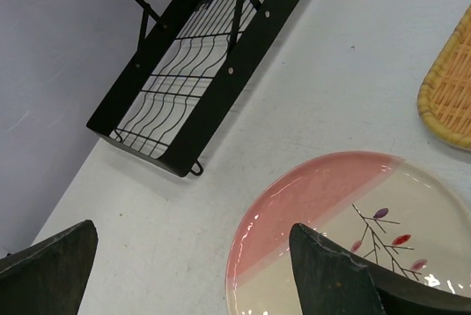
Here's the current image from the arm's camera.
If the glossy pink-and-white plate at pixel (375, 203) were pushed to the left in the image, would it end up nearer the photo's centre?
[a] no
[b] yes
[b] yes
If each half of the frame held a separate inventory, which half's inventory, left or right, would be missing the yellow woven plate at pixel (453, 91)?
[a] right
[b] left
[b] left
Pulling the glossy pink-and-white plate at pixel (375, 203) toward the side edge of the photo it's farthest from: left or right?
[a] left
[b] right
[a] left
